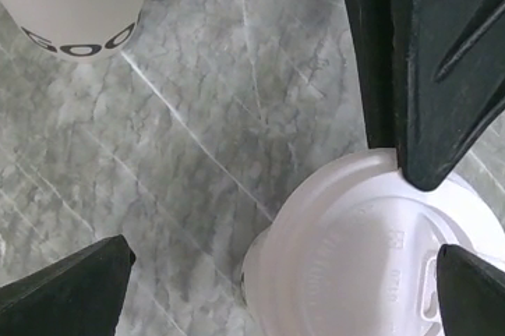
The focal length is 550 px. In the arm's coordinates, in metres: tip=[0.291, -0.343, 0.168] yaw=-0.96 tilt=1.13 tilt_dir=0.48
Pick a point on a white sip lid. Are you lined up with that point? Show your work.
White sip lid: pixel (342, 271)
Spot straight below the gripper: (265, 262)
Offset right in the image ~ 0.024 m
Offset up in the image ~ -0.003 m
Image right, in the arm's axes = (cos(yaw), sin(yaw)) = (cos(-0.96), sin(-0.96)) = (0.574, -0.819)
Image up, in the arm's axes = (-sin(yaw), cos(yaw)) = (0.819, 0.574)
Move = offset right * image right + offset up * image up = 0.024 * (0.574, -0.819) + (-0.003) * (0.819, 0.574) = (0.011, -0.021) m
Goal = tip + move = (0.291, -0.343) + (0.011, -0.021) = (0.302, -0.364) m
Length of the move = sqrt(0.011**2 + (-0.021)**2) = 0.024 m
Lined up (within 0.02 m)? 0.024 >= 0.02, so no
